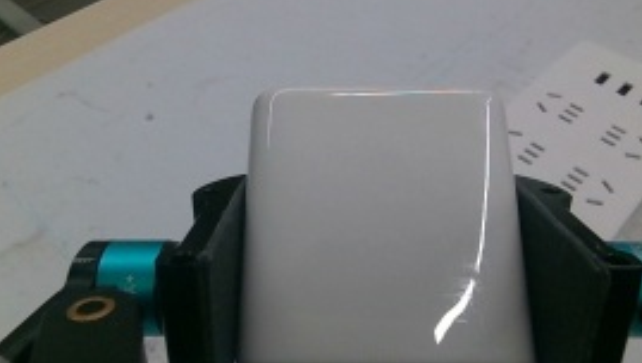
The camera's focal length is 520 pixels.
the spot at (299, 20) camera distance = 0.407m.
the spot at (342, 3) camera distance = 0.422m.
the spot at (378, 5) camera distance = 0.417m.
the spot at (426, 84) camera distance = 0.355m.
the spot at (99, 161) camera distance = 0.318m.
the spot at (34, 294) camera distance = 0.260m.
